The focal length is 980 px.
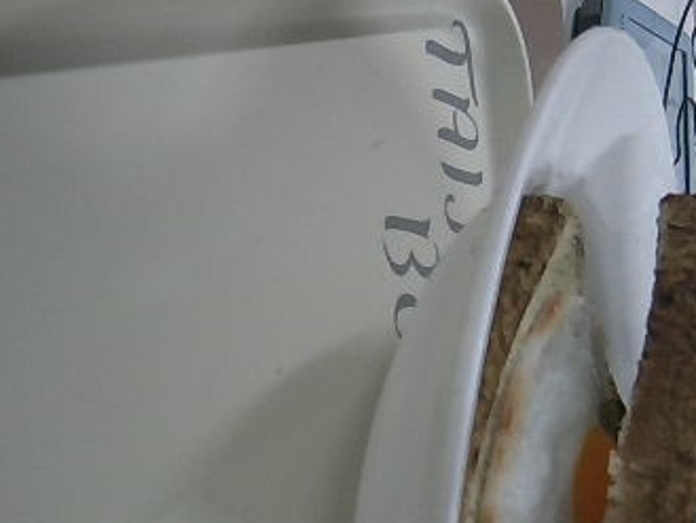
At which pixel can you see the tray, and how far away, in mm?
(37, 363), 165 mm

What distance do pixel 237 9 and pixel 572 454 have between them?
4.47 inches

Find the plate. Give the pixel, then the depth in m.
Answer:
[441,426], 0.151 m

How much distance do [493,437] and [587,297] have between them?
0.054 m

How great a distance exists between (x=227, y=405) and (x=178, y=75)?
0.069m

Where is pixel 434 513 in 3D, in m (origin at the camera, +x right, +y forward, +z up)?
(0.013, 0.145, -0.037)

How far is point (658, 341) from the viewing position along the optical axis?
18.1cm

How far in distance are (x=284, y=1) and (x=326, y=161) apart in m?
0.043

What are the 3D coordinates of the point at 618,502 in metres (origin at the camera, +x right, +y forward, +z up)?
(0.047, 0.172, -0.042)

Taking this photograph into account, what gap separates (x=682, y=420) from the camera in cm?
17.4

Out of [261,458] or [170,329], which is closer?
[170,329]

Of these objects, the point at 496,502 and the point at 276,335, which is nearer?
the point at 496,502

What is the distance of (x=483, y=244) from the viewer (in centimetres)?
16.5

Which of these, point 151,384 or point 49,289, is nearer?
point 49,289

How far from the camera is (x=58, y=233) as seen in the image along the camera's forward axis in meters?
0.168

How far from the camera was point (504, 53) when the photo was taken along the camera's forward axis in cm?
31.4

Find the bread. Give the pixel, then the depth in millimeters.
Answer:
(663, 466), 172 millimeters

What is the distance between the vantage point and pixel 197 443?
200mm

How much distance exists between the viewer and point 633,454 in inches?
6.84

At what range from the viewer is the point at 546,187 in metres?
0.220
